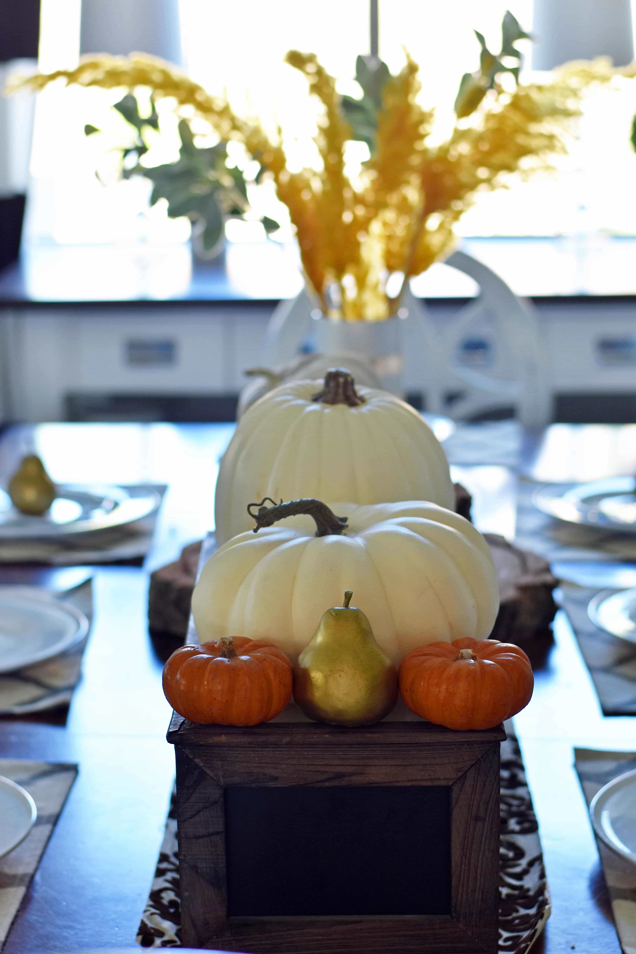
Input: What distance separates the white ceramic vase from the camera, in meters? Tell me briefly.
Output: The white ceramic vase sits about 2.024 m away.
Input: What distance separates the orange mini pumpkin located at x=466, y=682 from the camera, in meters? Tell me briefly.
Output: The orange mini pumpkin located at x=466, y=682 sits about 1.052 m away.
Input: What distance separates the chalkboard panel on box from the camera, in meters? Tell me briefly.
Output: The chalkboard panel on box sits about 1.086 m away.
